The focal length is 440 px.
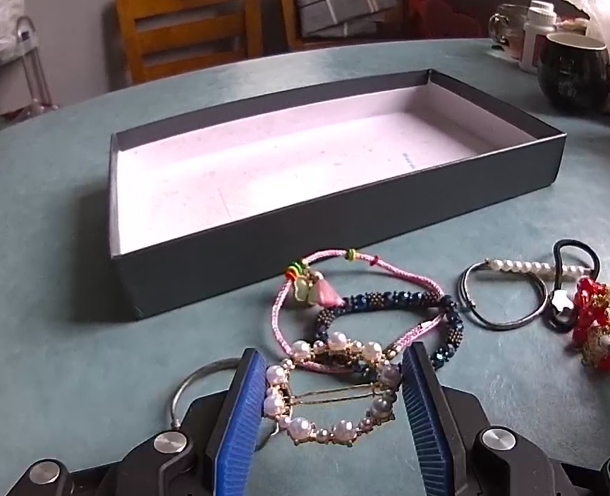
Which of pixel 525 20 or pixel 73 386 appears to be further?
pixel 525 20

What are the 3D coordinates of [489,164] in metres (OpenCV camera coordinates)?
(0.109, -0.050, 0.240)

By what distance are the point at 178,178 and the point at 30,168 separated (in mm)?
206

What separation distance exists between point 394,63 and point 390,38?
756mm

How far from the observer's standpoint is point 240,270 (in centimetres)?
21.6

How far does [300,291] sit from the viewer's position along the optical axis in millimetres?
208

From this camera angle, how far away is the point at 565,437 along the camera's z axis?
0.138 meters

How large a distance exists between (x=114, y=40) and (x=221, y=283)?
4.096 feet

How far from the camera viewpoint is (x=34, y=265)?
0.840 feet

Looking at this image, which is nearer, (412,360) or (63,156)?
(412,360)

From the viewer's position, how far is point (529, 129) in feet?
0.954

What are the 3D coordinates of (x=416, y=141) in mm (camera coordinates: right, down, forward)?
(90, -87, 340)

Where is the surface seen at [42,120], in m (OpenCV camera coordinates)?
(-0.376, -0.180, 0.518)

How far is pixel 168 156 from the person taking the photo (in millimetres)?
334

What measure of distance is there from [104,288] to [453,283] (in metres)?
0.194

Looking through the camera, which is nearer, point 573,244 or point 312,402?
point 312,402

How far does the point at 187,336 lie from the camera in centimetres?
20.0

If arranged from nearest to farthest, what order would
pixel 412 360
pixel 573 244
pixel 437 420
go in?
pixel 437 420
pixel 412 360
pixel 573 244

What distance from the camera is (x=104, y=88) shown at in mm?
1205

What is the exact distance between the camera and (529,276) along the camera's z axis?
0.211 metres

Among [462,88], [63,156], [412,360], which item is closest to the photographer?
[412,360]

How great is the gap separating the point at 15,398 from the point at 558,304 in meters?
0.274

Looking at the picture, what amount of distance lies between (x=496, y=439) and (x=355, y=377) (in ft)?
0.334
